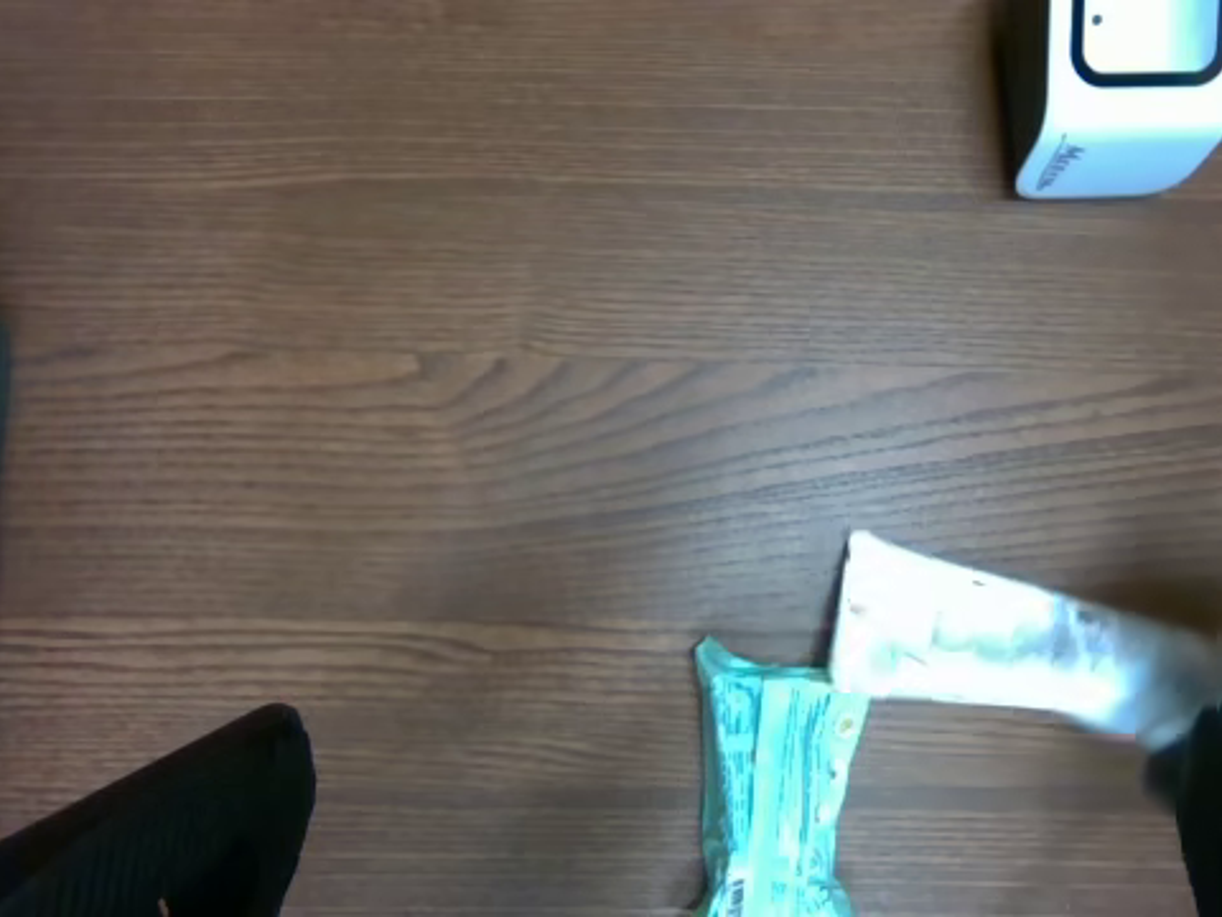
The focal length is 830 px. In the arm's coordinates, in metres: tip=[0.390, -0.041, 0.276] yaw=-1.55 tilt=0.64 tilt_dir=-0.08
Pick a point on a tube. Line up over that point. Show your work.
Tube: at (981, 638)
Spot straight below the gripper: (682, 647)
Error right in the picture ≈ 0.136 m
Error up in the picture ≈ 0.005 m
Picture right, in the arm's axes = (cos(yaw), sin(yaw)) = (cos(-1.55), sin(-1.55)) = (0.021, -1.000)
Picture up, in the arm's axes = (-sin(yaw), cos(yaw)) = (1.000, 0.021)
Move = error right · picture right + error up · picture up = 0.136 · (0.021, -1.000) + 0.005 · (1.000, 0.021) = (0.008, -0.136) m
Target = tip + move = (0.390, -0.041) + (0.008, -0.136) = (0.398, -0.177) m
Length of the move = √(0.008² + (-0.136)²) = 0.136 m
Already lined up (within 0.02 m)? 0.136 ≥ 0.02, so no
